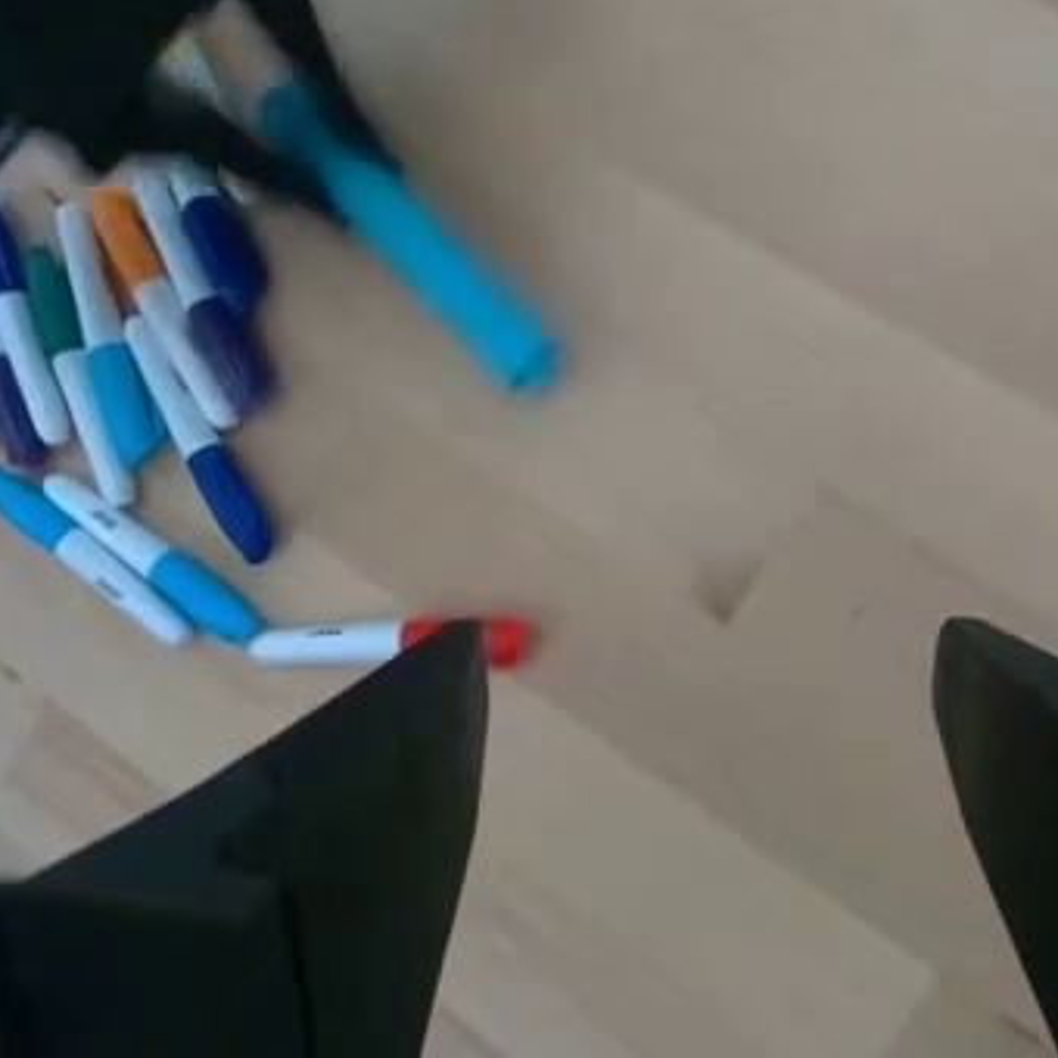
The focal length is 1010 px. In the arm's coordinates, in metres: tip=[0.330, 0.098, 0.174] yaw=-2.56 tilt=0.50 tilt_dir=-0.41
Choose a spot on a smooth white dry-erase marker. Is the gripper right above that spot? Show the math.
Smooth white dry-erase marker: at (29, 511)
Spot straight below the gripper: (865, 599)
Gap right in the image ≈ -0.254 m
Gap up in the image ≈ 0.025 m
Image right, in the arm's axes = (cos(yaw), sin(yaw)) = (cos(-2.56), sin(-2.56)) = (-0.836, -0.549)
Image up, in the arm's axes = (-sin(yaw), cos(yaw)) = (0.549, -0.836)
Move = gap right × image right + gap up × image up = -0.254 × (-0.836, -0.549) + 0.025 × (0.549, -0.836) = (0.226, 0.119) m
Goal = tip + move = (0.330, 0.098) + (0.226, 0.119) = (0.556, 0.217) m
Length of the move = √(0.226² + 0.119²) = 0.255 m
Lined up (within 0.02 m)? 0.255 ≥ 0.02, so no
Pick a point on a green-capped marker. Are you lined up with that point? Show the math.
Green-capped marker: at (57, 325)
Spot straight below the gripper: (865, 599)
Gap right in the image ≈ -0.248 m
Gap up in the image ≈ 0.084 m
Image right, in the arm's axes = (cos(yaw), sin(yaw)) = (cos(-2.56), sin(-2.56)) = (-0.836, -0.549)
Image up, in the arm's axes = (-sin(yaw), cos(yaw)) = (0.549, -0.836)
Move = gap right × image right + gap up × image up = -0.248 × (-0.836, -0.549) + 0.084 × (0.549, -0.836) = (0.253, 0.066) m
Goal = tip + move = (0.330, 0.098) + (0.253, 0.066) = (0.583, 0.164) m
Length of the move = √(0.253² + 0.066²) = 0.261 m
Lined up (within 0.02 m)? 0.261 ≥ 0.02, so no
